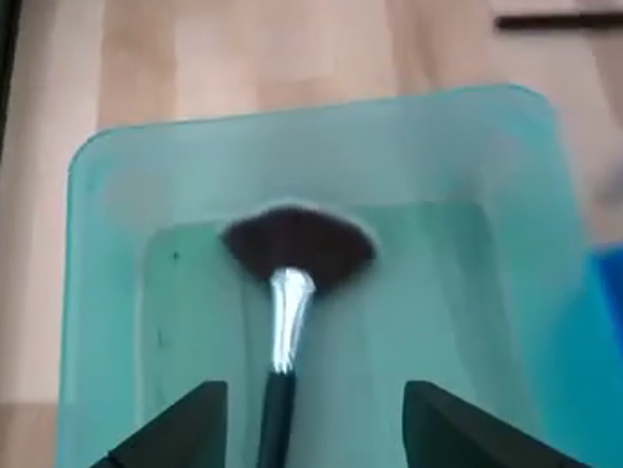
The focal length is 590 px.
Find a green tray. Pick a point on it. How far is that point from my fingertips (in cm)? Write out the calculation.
Where the fingertips would meet: at (320, 404), depth ≈ 11.0 cm
Green tray: at (515, 296), depth ≈ 26.0 cm
Forward = object depth - fingertip depth = 26.0 - 11.0 = 15.0 cm
Right of the fingertips ≈ 10.1 cm
Down from the fingertips ≈ -2.1 cm
Total distance = √(forward² + right² + down²) = √(15.0² + 10.1² + (-2.1)²) = 18.2 cm
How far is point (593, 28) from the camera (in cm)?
30.6
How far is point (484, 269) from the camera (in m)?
0.27
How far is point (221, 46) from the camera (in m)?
0.33
